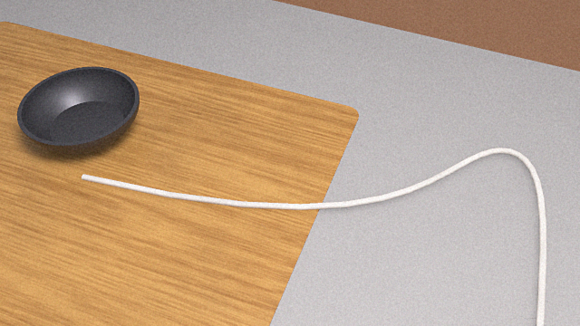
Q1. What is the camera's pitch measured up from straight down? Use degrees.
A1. 42°

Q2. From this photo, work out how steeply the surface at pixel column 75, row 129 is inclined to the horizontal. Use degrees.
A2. 0°

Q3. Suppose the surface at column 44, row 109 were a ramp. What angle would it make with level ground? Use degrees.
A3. 52°

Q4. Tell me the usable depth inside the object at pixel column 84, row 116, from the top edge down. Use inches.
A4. 1.0 inches

